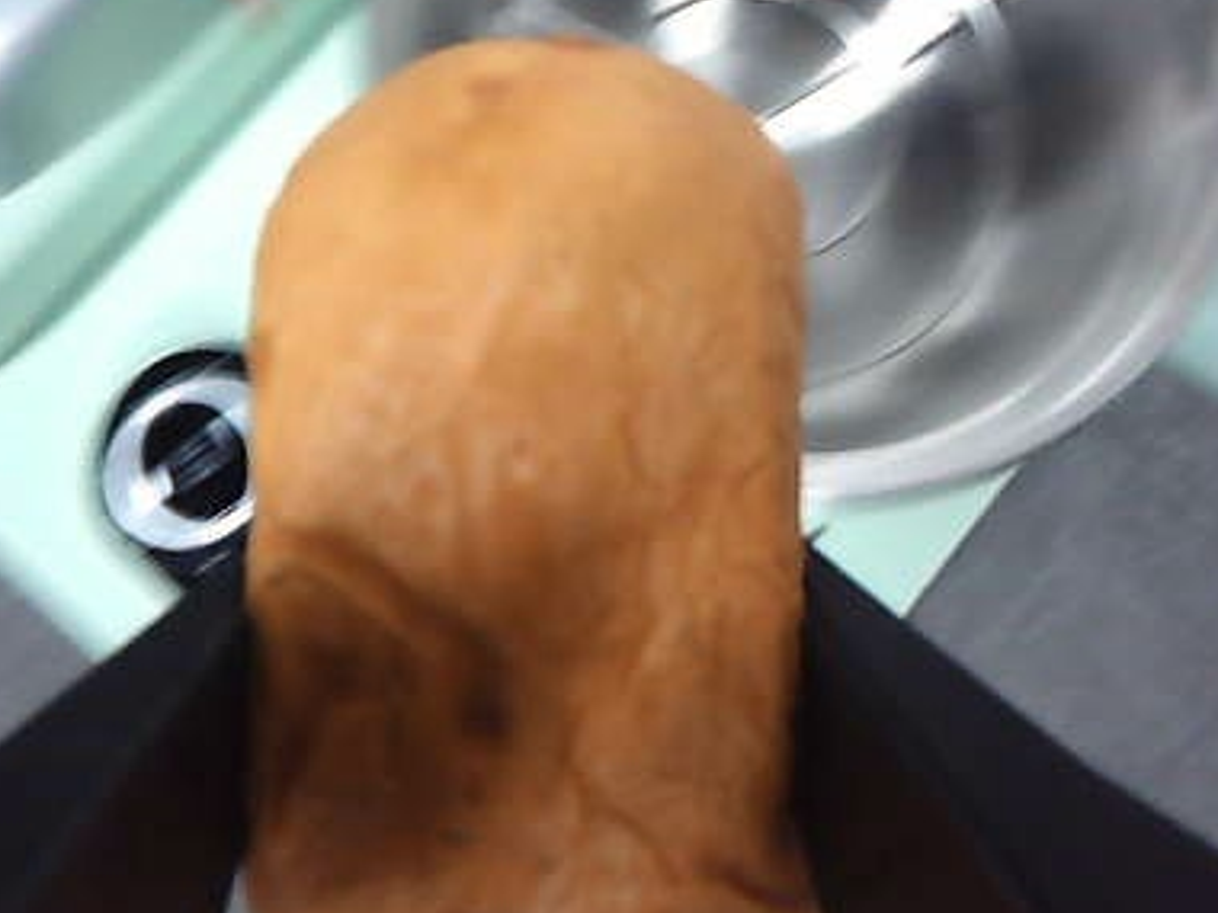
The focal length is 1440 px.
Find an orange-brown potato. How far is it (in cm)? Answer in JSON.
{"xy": [524, 520], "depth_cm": 10.2}
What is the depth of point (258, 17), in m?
0.300
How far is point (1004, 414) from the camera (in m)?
0.239
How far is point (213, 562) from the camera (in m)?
0.304
